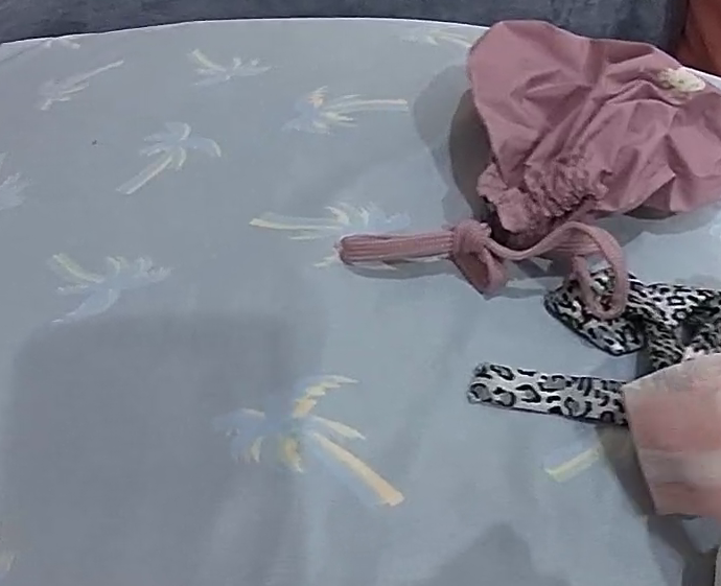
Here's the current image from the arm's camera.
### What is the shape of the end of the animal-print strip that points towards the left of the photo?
It is a long, narrow, flat band with a blunt end.

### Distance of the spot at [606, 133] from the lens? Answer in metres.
0.204 m

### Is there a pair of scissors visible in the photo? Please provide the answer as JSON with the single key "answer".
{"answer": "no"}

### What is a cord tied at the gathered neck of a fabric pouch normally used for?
It is normally used to draw the opening closed and keep it fastened.

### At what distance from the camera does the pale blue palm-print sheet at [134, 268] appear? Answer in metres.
0.228 m

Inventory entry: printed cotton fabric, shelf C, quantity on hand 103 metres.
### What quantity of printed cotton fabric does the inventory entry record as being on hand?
103 metres

